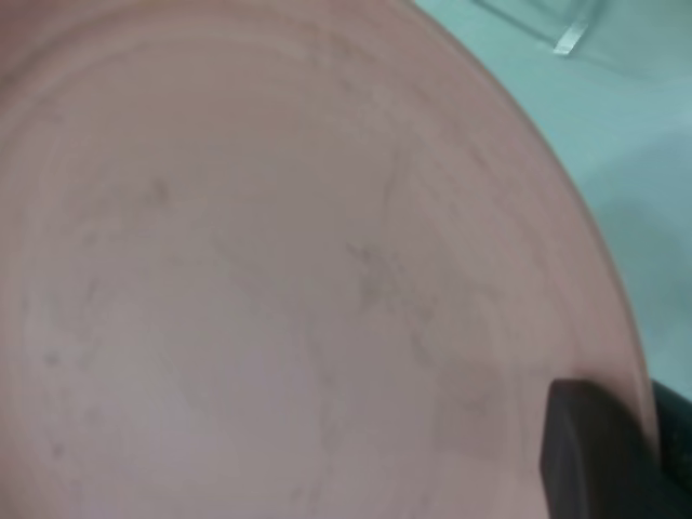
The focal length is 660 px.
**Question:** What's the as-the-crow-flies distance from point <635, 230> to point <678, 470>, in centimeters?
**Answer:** Approx. 17.1 cm.

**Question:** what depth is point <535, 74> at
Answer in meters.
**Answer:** Approx. 0.314 m.

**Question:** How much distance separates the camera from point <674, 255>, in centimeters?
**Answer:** Approx. 24.6 cm.

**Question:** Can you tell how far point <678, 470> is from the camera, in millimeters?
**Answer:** Approx. 108 mm.

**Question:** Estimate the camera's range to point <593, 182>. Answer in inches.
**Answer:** Approx. 11.0 in.

